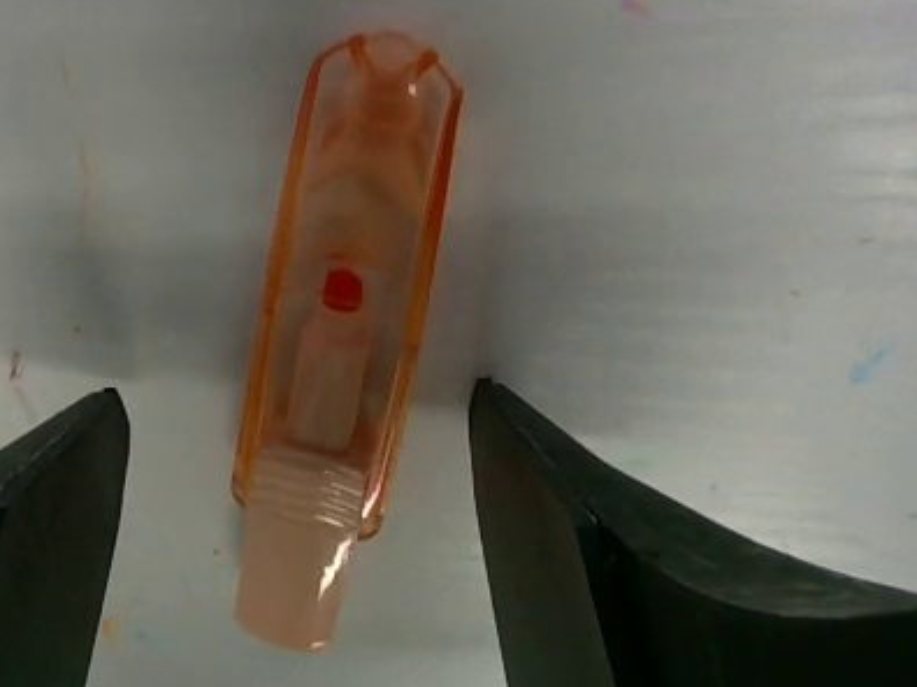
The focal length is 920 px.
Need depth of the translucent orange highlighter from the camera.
13.2 centimetres

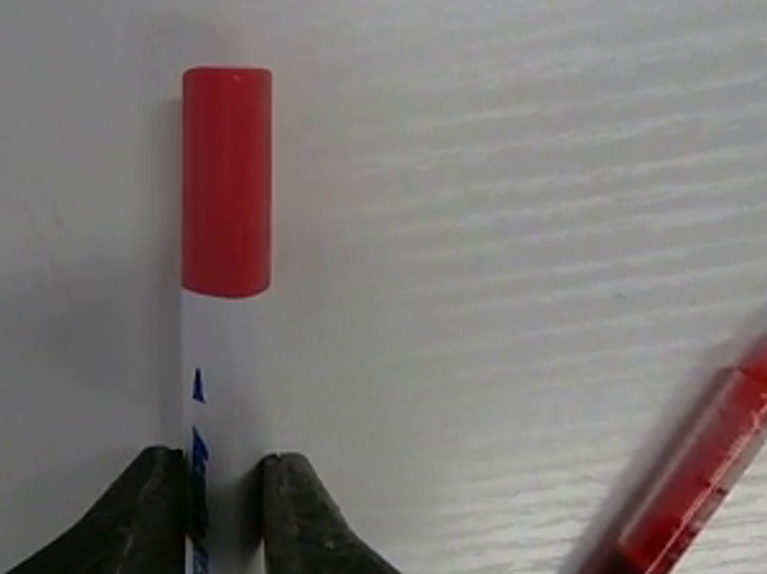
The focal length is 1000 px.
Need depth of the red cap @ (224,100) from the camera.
13.0 centimetres

